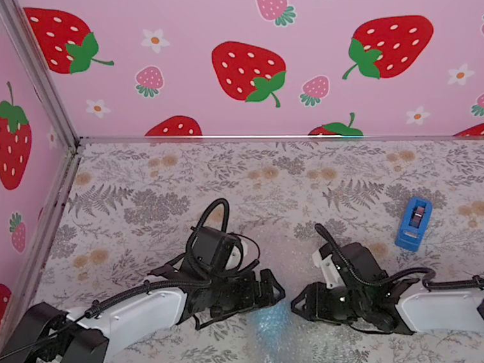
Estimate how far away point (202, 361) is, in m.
0.875
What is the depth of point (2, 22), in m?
0.963
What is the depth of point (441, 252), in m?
1.028
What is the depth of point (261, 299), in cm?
80.4
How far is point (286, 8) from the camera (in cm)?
100.1
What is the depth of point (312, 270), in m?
0.989
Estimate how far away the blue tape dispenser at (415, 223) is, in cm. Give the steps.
Edge pixels: (406, 249), (424, 197)
Physical size: about 12.8 cm
Apparent size = sqrt((424 - 406)^2 + (249 - 197)^2) = 55 px
Focal length: about 470 px
Depth = focal length * physical size / apparent size = 470 * 12.8 / 55 = 109.4 cm
